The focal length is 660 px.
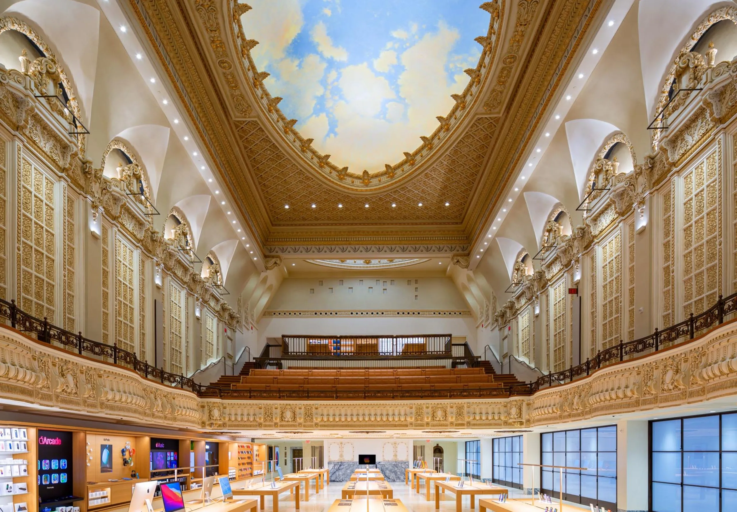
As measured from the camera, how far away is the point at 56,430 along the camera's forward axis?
13.7 m

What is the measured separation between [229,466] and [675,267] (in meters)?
19.9

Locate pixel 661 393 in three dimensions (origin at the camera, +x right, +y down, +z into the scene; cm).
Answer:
(486, 228, 1102)

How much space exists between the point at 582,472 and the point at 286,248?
16803 millimetres

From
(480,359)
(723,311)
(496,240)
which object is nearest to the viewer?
(723,311)

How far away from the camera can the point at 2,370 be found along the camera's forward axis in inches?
327

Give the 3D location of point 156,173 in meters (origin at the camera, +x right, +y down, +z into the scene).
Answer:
(-6.01, -2.33, 18.84)

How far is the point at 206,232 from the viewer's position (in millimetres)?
24188

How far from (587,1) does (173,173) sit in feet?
40.0

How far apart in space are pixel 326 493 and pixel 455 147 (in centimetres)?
1397

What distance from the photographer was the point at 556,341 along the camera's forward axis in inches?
857

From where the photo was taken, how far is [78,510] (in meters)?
13.8

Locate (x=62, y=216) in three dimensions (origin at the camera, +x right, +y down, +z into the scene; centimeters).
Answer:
(-619, -80, 1345)

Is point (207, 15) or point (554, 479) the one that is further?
point (554, 479)

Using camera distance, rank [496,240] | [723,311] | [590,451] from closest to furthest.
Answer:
[723,311]
[590,451]
[496,240]

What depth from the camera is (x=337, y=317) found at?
36.0 m

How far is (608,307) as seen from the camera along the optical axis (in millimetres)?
17250

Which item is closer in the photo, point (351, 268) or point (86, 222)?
point (86, 222)

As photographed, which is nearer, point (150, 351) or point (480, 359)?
point (150, 351)

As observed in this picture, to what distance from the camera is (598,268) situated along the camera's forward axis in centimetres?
1794

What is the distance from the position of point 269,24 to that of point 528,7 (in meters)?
8.47

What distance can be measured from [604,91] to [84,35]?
37.0 ft

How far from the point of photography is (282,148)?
2367 centimetres
